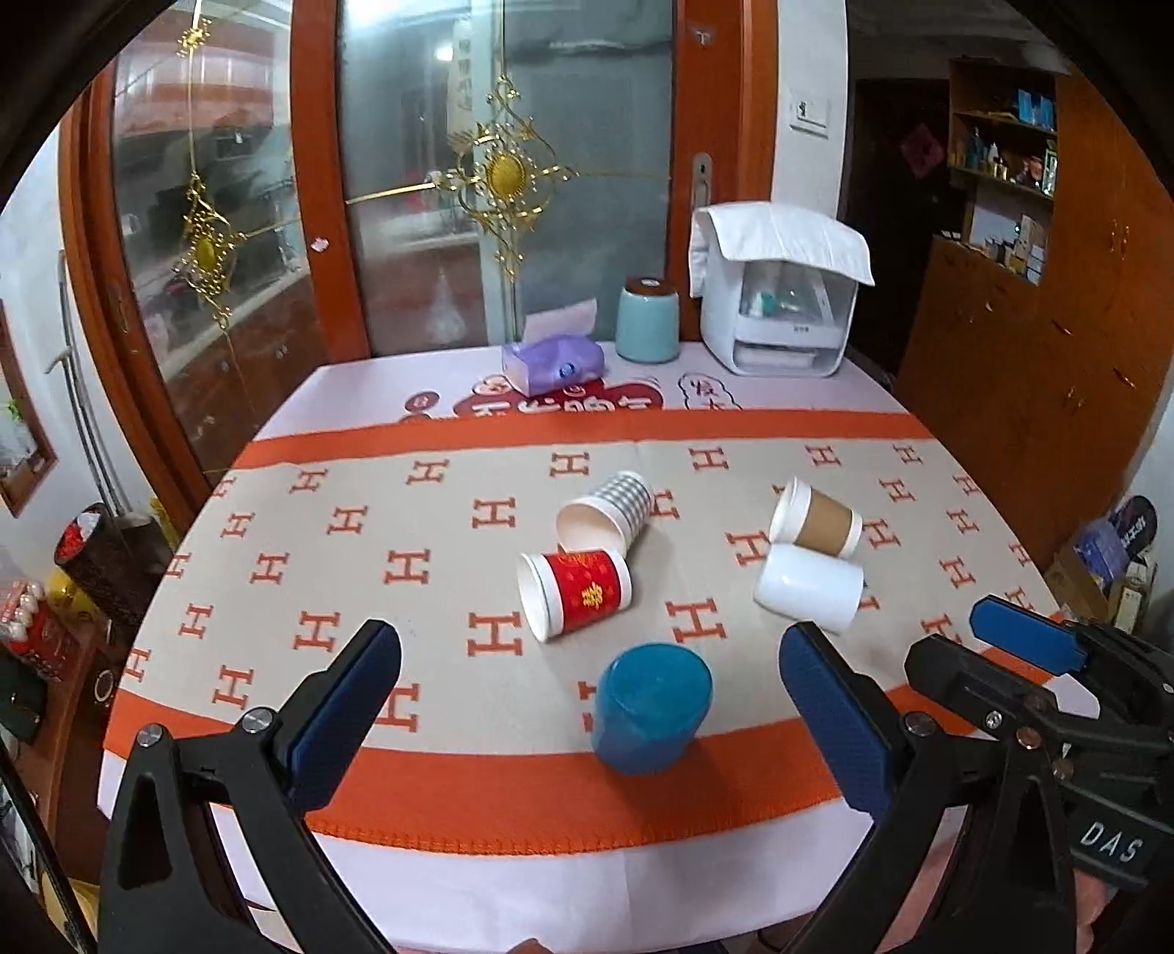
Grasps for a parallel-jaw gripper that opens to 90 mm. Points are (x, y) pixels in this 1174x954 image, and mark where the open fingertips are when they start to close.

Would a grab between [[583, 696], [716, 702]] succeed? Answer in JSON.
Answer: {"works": true}

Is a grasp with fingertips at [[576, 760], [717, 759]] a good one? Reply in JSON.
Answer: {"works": false, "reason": "slips"}

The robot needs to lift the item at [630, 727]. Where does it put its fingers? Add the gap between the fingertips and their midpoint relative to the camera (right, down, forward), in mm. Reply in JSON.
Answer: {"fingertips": [[583, 685], [718, 726]], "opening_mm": 88, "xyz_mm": [40, 127, 252]}

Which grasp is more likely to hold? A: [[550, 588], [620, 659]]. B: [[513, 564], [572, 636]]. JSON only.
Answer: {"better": "B", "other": "finger_hits_object"}

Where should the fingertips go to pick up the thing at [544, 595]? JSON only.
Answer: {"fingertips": [[527, 602], [634, 581]]}

